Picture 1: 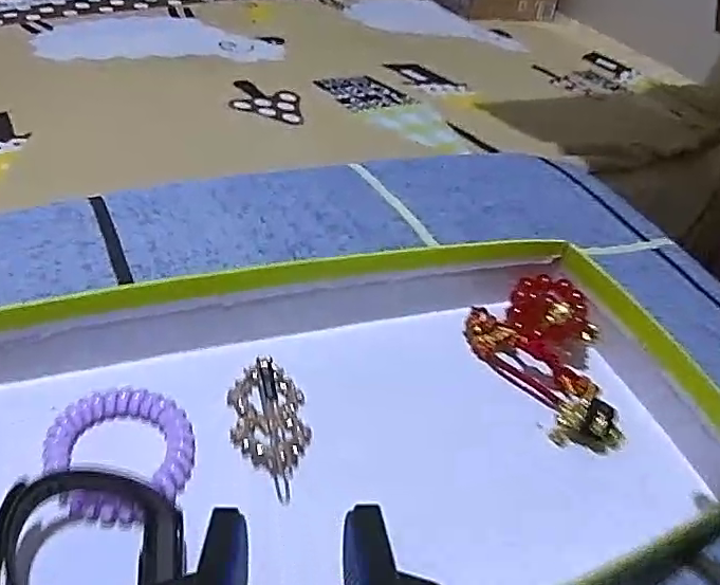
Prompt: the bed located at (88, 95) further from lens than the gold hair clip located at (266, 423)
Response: Yes

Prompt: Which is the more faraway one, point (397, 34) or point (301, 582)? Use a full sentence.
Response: Given point (397, 34) and point (301, 582), the farther one from the lens is point (397, 34).

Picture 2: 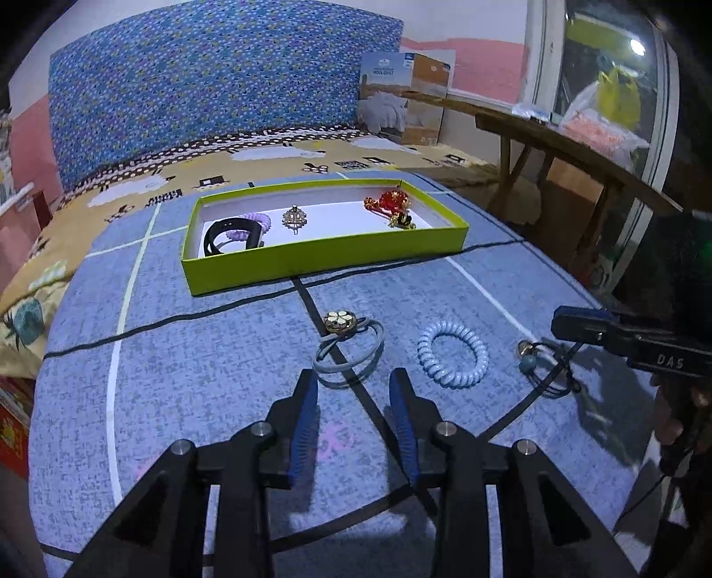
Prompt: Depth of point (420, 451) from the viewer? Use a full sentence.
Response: The camera depth at point (420, 451) is 7.0 centimetres.

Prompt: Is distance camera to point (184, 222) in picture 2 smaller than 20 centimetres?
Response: No

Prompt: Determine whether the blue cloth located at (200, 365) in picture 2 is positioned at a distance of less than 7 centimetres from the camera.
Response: No

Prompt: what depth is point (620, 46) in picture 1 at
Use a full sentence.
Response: The z-distance from the camera to point (620, 46) in picture 1 is 124.6 centimetres.

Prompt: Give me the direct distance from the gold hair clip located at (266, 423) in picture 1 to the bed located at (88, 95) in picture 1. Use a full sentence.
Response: The actual distance between the gold hair clip located at (266, 423) in picture 1 and the bed located at (88, 95) in picture 1 is close to 55.6 centimetres.

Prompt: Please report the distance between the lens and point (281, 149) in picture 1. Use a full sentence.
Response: Relative to the camera, point (281, 149) in picture 1 sits at a depth of 57.0 centimetres.

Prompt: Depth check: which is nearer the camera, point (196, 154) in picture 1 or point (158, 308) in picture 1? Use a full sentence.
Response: Of point (196, 154) in picture 1 and point (158, 308) in picture 1, the lower depth value goes to point (158, 308) in picture 1.

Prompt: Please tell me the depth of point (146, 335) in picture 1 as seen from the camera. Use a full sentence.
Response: The distance from the camera to point (146, 335) in picture 1 is 23.5 centimetres.

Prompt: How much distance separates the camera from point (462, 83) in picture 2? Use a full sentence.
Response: Judging by eye, point (462, 83) in picture 2 is 104.4 centimetres from the camera.

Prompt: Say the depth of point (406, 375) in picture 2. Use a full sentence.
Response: The camera's distance to point (406, 375) in picture 2 comes out to 11.3 centimetres.

